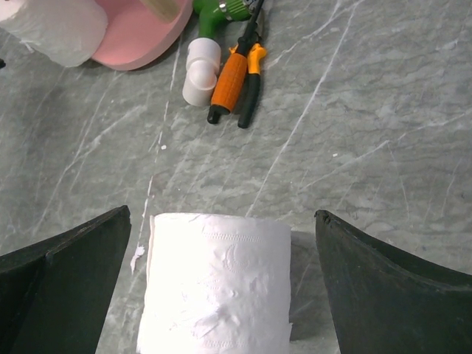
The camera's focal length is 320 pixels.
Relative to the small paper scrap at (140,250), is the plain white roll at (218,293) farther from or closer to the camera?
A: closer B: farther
A
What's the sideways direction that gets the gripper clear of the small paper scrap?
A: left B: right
B
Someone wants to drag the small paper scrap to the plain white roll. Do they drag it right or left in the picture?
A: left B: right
B
